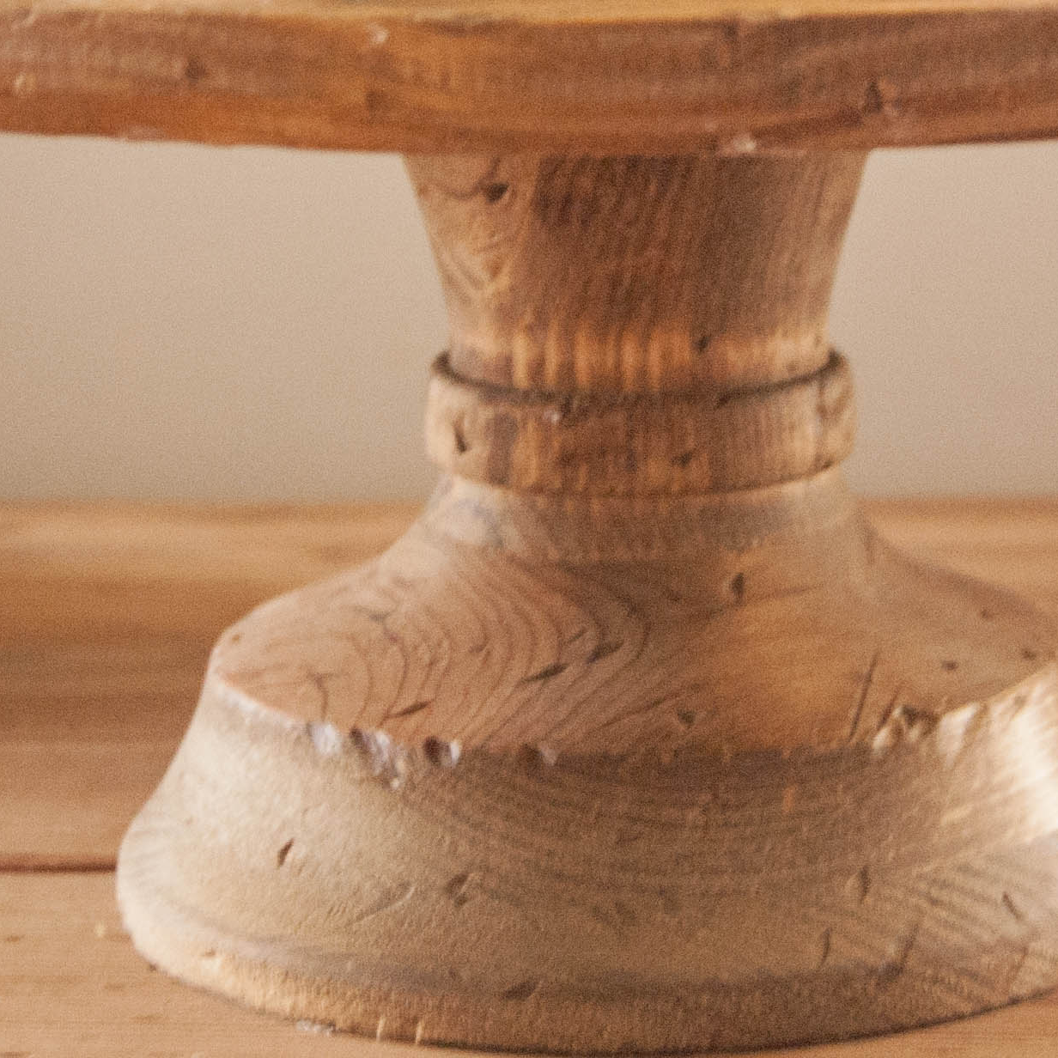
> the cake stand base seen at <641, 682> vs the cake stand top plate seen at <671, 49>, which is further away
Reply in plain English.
The cake stand base is more distant.
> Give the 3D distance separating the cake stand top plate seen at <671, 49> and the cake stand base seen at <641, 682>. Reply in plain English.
I get 15.8 centimetres.
